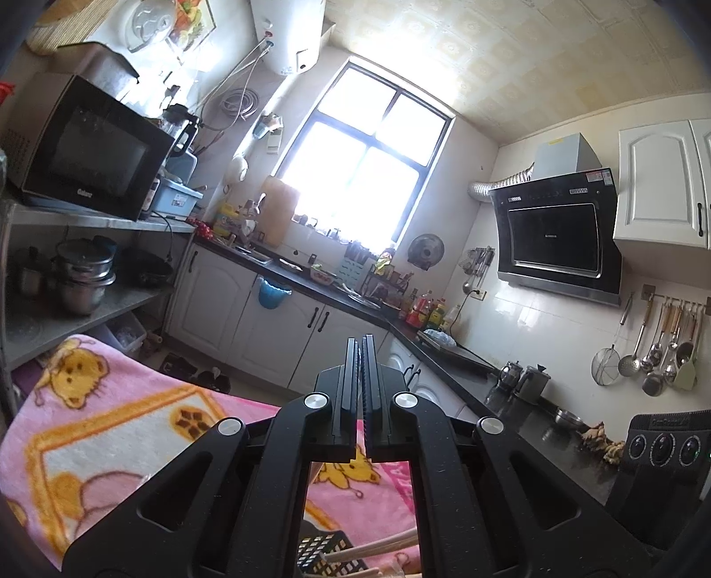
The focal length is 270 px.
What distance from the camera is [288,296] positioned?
146.3cm

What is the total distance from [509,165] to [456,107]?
73.5 cm

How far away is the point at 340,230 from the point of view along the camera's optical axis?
6.822 feet

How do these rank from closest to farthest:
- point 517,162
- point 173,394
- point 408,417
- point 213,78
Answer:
point 408,417 → point 173,394 → point 213,78 → point 517,162

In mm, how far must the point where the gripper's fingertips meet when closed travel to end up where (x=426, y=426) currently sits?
69

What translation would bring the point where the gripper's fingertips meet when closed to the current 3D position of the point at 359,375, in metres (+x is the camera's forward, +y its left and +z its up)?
(-0.031, -0.002, 0.000)

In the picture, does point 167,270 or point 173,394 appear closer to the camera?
point 173,394

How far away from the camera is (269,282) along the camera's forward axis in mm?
1411

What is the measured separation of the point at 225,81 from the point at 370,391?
1.822 meters

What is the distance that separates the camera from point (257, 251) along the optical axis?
1.841 m

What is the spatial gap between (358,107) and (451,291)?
179.2 cm

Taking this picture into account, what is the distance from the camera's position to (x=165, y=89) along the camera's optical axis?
31.92 inches

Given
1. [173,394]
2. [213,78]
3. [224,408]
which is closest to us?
[173,394]

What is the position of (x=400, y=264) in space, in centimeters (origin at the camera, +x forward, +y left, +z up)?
(214.4, -35.9, 15.3)

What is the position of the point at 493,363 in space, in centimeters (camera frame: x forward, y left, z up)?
(142.3, -82.2, -47.0)

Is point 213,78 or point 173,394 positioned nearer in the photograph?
point 173,394

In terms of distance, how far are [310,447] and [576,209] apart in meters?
1.396

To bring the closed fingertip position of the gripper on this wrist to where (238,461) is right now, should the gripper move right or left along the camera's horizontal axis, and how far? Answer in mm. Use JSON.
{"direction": "left", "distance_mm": 29}

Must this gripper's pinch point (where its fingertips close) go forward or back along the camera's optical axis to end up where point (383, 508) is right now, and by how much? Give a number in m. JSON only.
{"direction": "forward", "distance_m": 0.253}

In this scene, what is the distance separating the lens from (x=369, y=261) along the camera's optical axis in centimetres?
210.9

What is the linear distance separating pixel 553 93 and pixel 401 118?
4.578 ft

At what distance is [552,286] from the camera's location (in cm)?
115.8

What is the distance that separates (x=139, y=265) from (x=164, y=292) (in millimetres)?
205

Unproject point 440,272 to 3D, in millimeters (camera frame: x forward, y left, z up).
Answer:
(2208, -715, 91)

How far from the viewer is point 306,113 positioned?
1.871m

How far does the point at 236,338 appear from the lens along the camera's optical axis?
144.6 centimetres

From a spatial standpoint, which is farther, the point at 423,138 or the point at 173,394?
the point at 423,138
